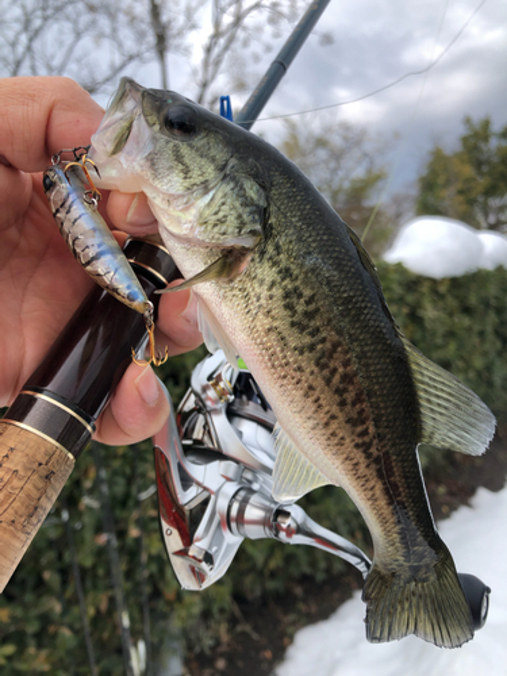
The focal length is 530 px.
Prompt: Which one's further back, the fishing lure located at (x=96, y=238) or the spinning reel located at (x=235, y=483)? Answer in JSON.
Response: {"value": "spinning reel"}

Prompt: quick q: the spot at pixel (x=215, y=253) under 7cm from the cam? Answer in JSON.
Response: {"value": false}

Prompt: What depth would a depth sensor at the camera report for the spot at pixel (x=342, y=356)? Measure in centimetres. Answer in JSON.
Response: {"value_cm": 14.1}

